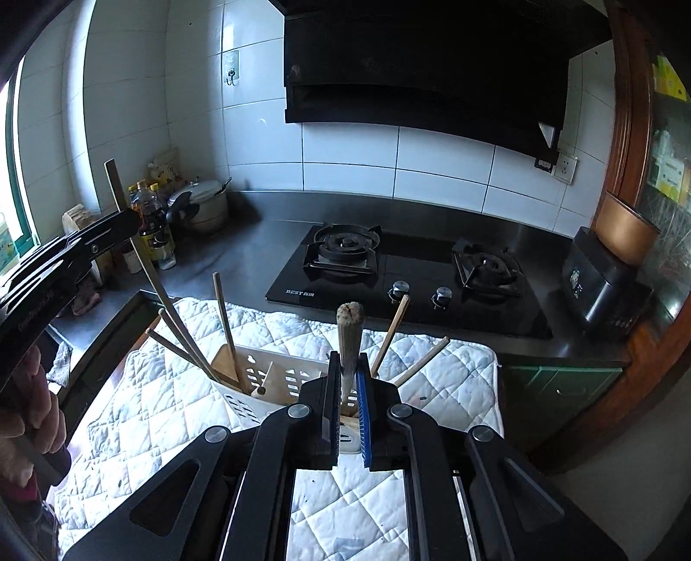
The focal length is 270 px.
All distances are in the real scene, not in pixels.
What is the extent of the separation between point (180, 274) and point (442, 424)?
0.794 metres

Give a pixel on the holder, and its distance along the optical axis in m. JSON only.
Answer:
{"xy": [281, 380], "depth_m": 0.329}

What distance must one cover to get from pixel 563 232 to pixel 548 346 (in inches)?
23.02

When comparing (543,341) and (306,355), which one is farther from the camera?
(543,341)

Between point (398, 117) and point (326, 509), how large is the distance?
2.999ft

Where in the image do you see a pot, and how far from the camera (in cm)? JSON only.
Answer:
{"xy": [203, 207], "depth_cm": 81.7}

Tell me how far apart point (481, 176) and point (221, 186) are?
3.061ft

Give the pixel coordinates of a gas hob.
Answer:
(410, 276)

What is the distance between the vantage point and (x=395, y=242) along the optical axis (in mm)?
859

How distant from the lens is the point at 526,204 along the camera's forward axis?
0.760 m

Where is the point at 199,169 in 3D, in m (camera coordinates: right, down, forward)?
(-0.623, -0.537, 0.935)

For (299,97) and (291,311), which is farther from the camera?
(299,97)

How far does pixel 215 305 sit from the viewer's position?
0.568 metres

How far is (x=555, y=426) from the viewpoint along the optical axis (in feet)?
2.173

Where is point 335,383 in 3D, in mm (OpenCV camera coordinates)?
(-3, 34, 96)

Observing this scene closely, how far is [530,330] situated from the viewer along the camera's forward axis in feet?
1.794

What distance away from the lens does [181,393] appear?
15.27 inches

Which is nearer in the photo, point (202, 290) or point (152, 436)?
point (152, 436)

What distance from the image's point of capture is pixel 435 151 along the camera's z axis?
745 mm

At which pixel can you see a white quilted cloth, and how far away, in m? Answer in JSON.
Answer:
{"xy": [173, 410], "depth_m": 0.359}

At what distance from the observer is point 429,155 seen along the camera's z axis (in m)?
0.758
